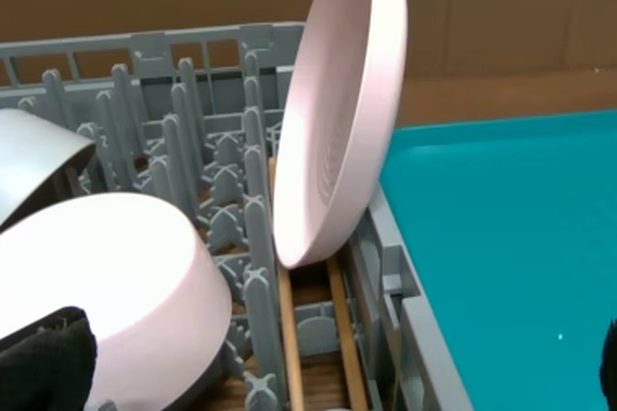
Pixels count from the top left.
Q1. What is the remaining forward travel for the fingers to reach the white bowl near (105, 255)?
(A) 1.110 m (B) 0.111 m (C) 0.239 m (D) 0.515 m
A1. (B)

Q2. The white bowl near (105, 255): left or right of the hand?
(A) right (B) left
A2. (B)

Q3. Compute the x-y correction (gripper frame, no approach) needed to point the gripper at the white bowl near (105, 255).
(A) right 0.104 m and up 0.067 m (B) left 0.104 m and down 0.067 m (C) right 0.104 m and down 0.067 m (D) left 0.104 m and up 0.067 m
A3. (B)

